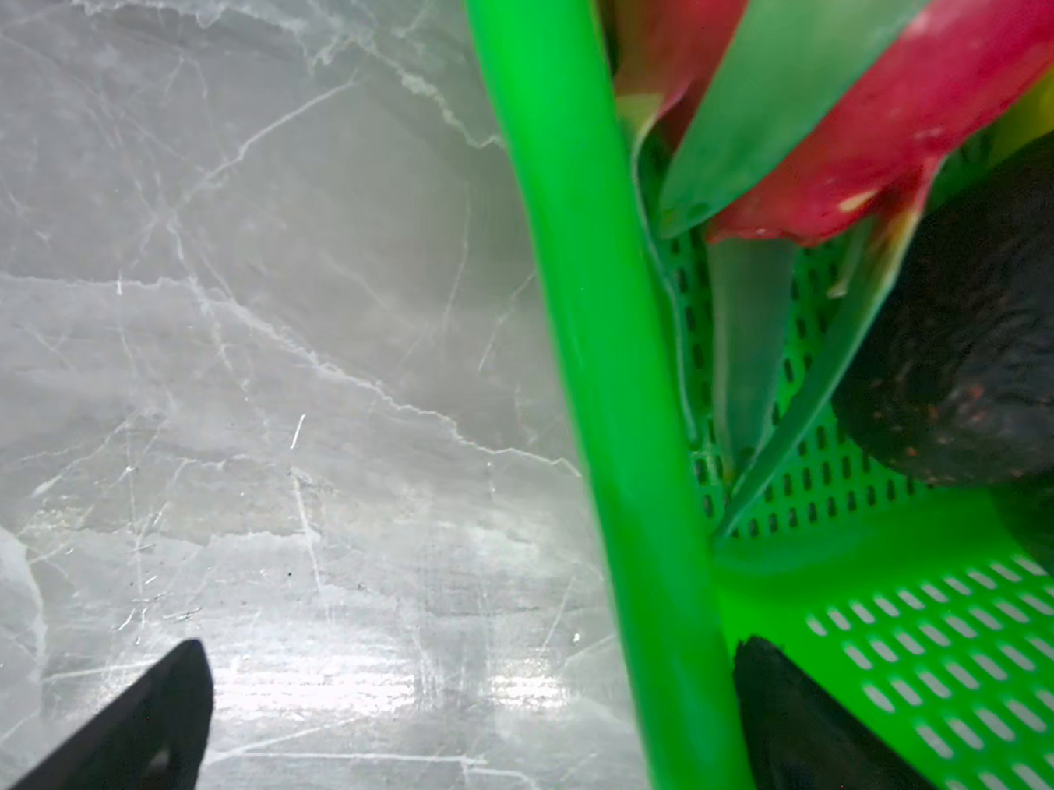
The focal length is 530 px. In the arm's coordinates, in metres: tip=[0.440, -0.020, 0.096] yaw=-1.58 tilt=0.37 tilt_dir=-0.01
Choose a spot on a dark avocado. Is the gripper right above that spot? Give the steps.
Dark avocado: pixel (1046, 288)
Going straight down, the gripper lands at: (467, 501)
Gap right in the image ≈ 0.126 m
Gap up in the image ≈ 0.063 m
Image right, in the arm's axes = (cos(yaw), sin(yaw)) = (cos(-1.58), sin(-1.58)) = (-0.009, -1.000)
Image up, in the arm's axes = (-sin(yaw), cos(yaw)) = (1.000, -0.009)
Move = gap right · image right + gap up · image up = 0.126 · (-0.009, -1.000) + 0.063 · (1.000, -0.009) = (0.062, -0.127) m
Target = tip + move = (0.440, -0.020) + (0.062, -0.127) = (0.502, -0.147) m
Length of the move = √(0.062² + (-0.127)²) = 0.141 m
Lined up (within 0.02 m)? 0.141 ≥ 0.02, so no
